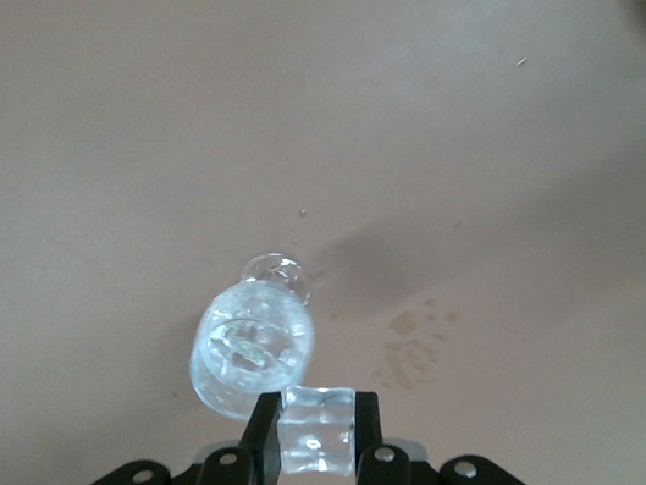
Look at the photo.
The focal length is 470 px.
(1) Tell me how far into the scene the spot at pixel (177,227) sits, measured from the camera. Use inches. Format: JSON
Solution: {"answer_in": 17.9}
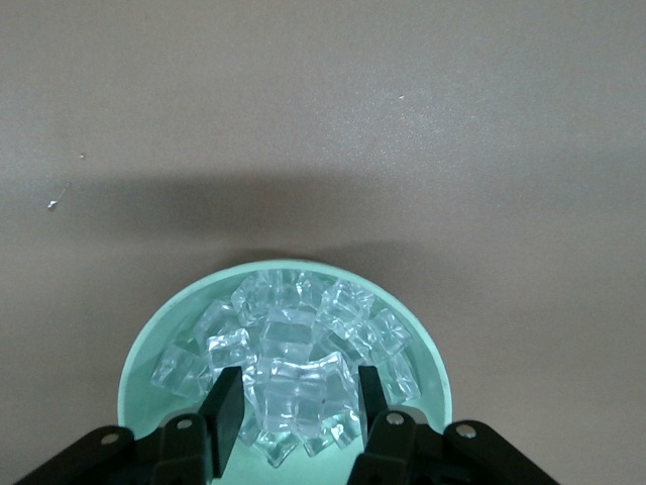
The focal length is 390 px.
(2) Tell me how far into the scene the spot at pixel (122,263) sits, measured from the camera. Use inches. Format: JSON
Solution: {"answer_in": 7.9}
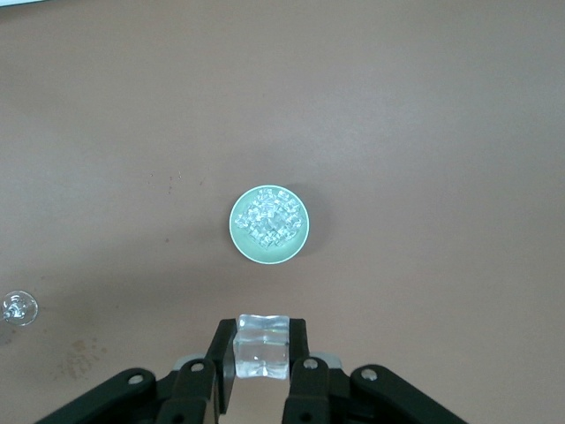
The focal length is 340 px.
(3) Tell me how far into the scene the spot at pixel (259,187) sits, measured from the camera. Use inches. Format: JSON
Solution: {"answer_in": 22.6}
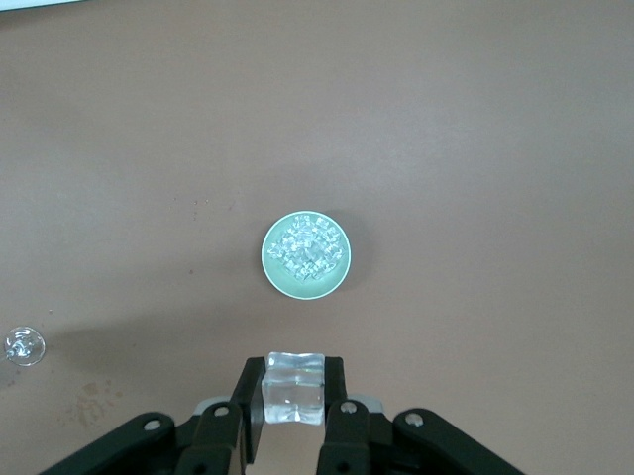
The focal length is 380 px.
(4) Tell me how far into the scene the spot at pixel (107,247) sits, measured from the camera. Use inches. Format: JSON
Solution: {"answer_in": 25.0}
